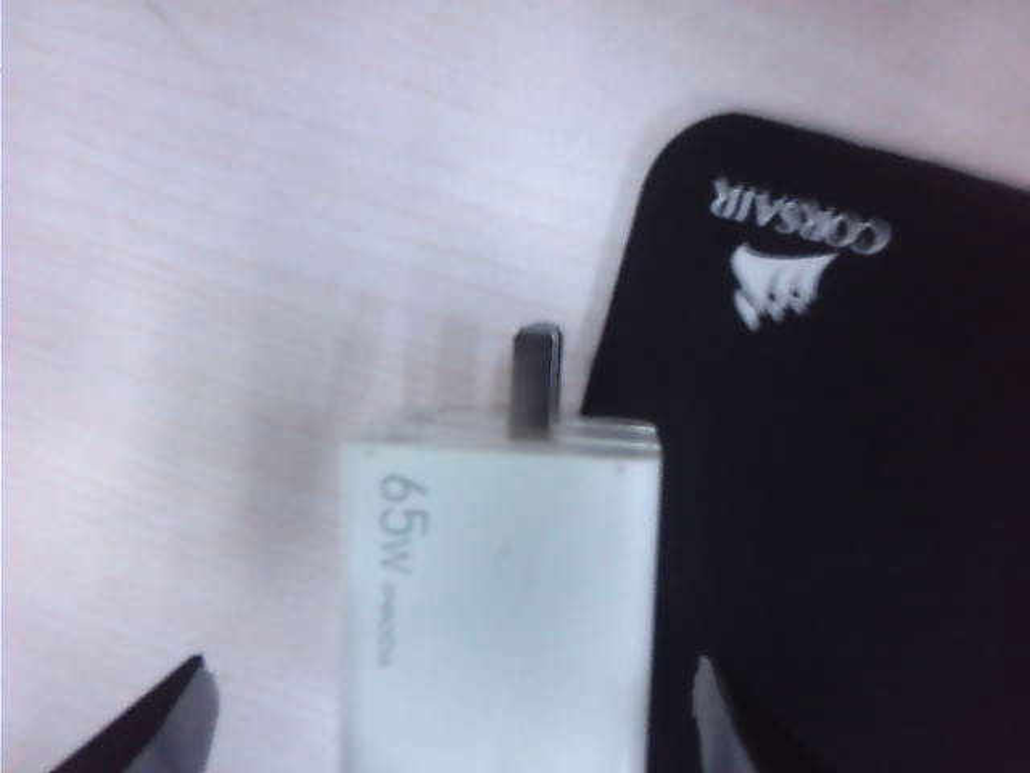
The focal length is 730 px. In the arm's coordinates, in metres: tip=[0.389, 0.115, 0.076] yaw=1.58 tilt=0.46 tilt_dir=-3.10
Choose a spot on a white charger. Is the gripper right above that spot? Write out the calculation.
White charger: pixel (502, 532)
Spot straight below the gripper: (458, 660)
Offset right in the picture ≈ 0.006 m
Offset up in the picture ≈ 0.018 m
Picture right, in the arm's axes = (cos(yaw), sin(yaw)) = (cos(1.58), sin(1.58)) = (-0.009, 1.000)
Picture up, in the arm's axes = (-sin(yaw), cos(yaw)) = (-1.000, -0.009)
Move = offset right × picture right + offset up × picture up = 0.006 × (-0.009, 1.000) + 0.018 × (-1.000, -0.009) = (-0.018, 0.006) m
New position = tip + move = (0.389, 0.115) + (-0.018, 0.006) = (0.371, 0.121) m
Distance to move = √((-0.018)² + 0.006²) = 0.019 m
Lined up (within 0.02 m)? 0.019 < 0.02, so yes
